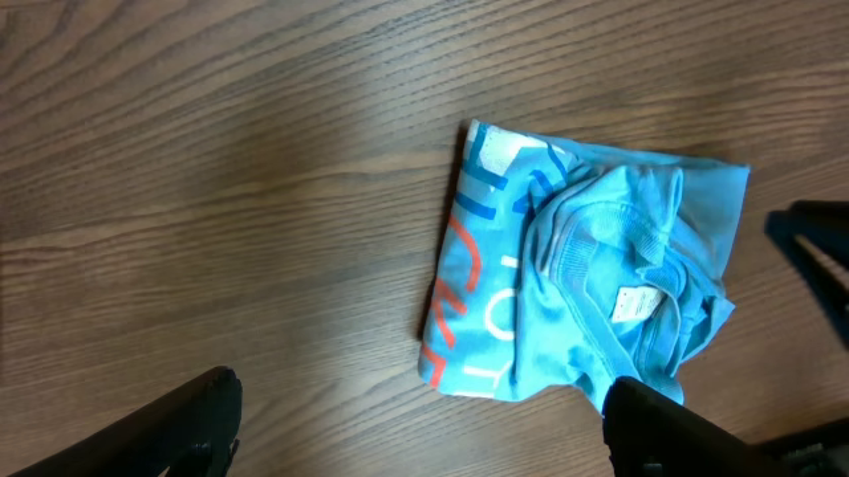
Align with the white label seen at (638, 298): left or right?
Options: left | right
right
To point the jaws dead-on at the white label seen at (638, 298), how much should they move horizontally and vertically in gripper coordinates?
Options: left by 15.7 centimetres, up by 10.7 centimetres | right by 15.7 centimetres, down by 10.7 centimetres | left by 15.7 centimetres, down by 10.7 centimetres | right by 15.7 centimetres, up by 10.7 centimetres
right by 15.7 centimetres, down by 10.7 centimetres
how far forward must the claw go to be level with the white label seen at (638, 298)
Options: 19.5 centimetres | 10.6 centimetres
19.5 centimetres
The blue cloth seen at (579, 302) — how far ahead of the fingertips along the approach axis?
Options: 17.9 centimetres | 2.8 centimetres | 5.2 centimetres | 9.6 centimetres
17.9 centimetres
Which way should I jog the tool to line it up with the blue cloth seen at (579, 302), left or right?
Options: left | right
right
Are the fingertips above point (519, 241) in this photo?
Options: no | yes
no
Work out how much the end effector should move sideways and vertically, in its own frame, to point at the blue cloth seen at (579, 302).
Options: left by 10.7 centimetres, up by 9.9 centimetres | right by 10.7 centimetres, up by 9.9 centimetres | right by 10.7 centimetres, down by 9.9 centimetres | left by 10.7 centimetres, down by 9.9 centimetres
right by 10.7 centimetres, down by 9.9 centimetres
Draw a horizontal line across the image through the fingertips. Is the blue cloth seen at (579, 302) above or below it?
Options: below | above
above
